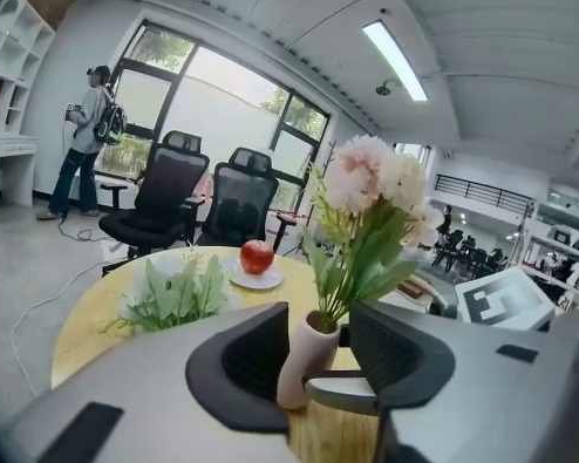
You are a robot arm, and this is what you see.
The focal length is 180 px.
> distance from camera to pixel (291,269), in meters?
0.511 meters
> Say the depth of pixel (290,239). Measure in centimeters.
269.9 centimeters
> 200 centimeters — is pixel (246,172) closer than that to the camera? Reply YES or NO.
YES
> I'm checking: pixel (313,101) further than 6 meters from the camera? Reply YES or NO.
NO
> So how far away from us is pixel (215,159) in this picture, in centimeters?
254.3 centimeters
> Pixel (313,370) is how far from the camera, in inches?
5.7 inches
